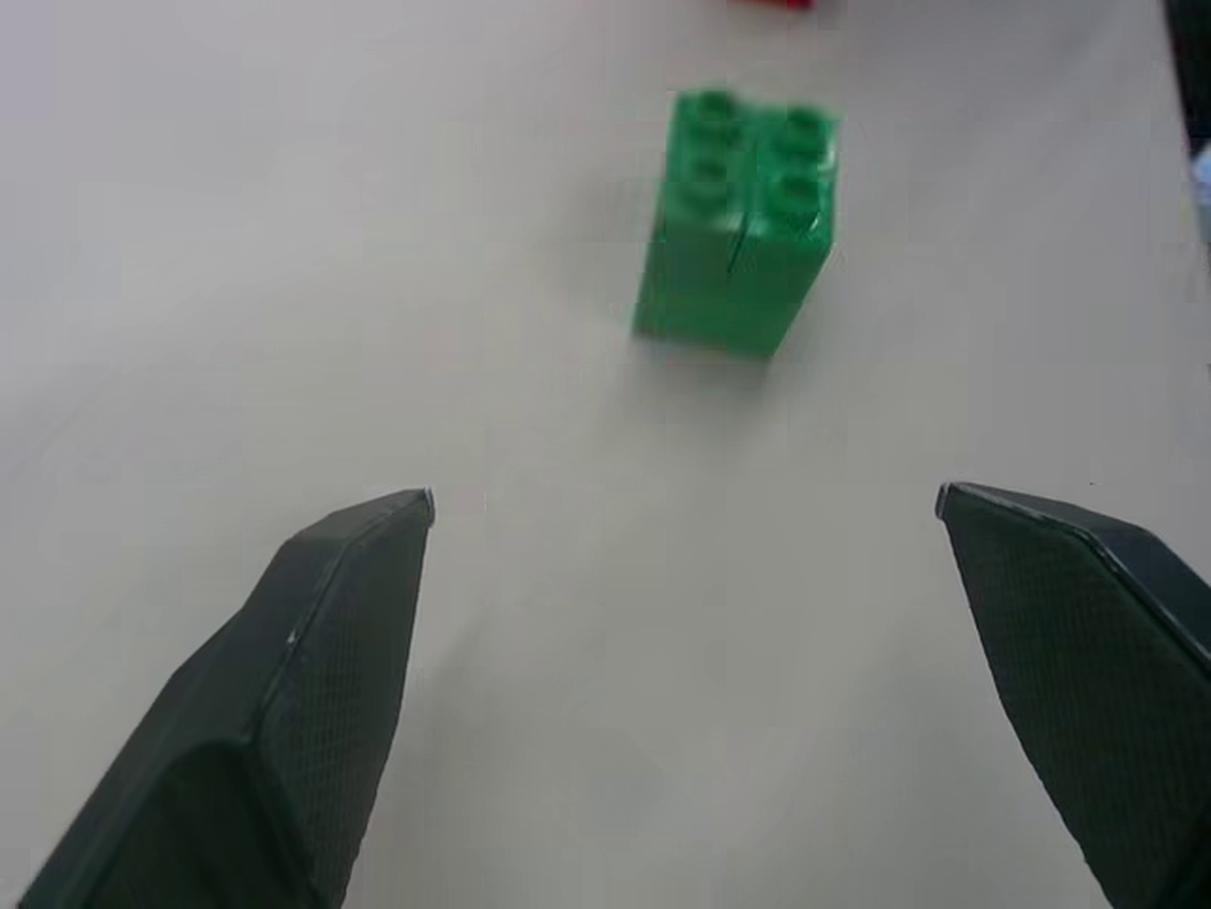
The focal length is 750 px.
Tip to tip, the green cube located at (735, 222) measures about 0.047 m.
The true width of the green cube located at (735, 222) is 0.031 m.
